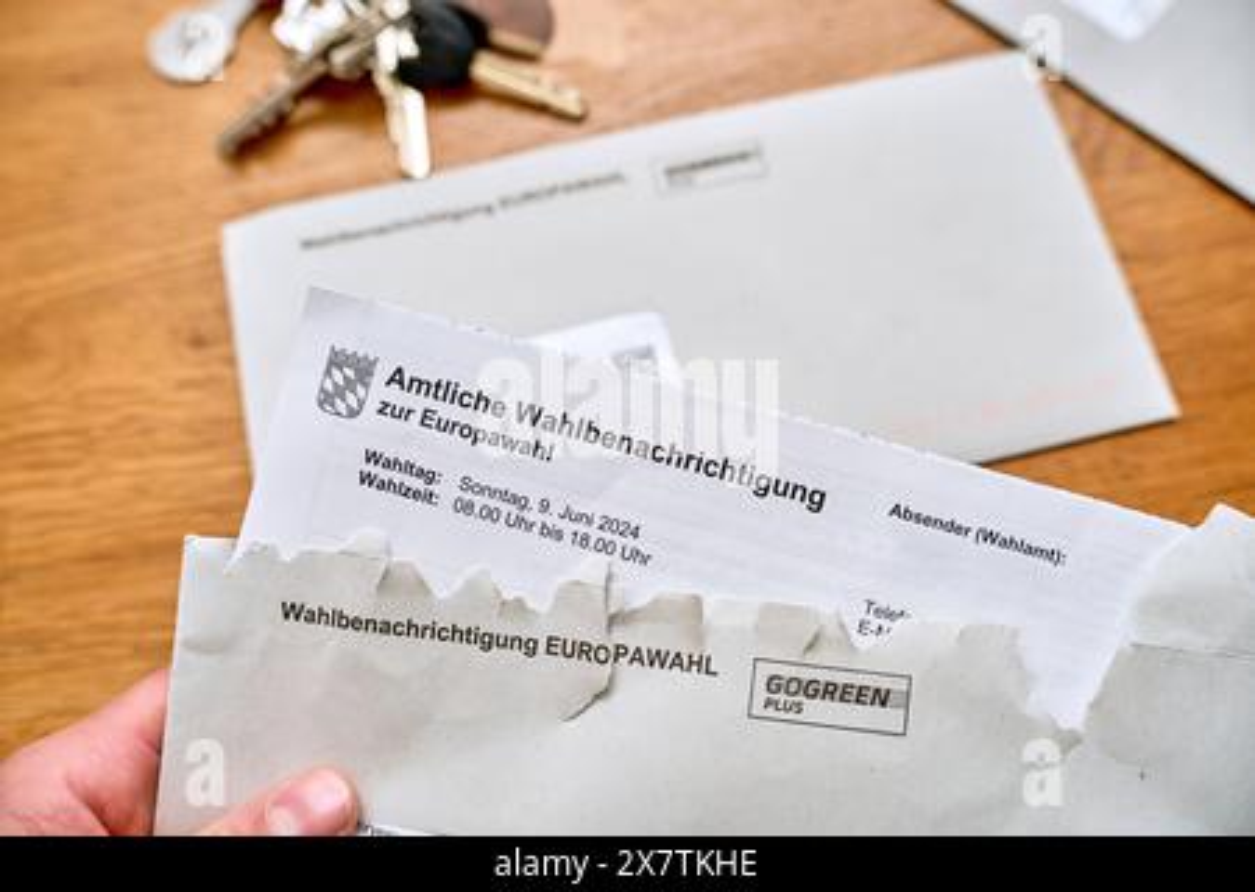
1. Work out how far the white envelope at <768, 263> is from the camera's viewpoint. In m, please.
~0.45 meters
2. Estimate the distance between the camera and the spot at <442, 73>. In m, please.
~0.46 meters
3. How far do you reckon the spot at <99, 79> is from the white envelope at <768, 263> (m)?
~0.17 meters
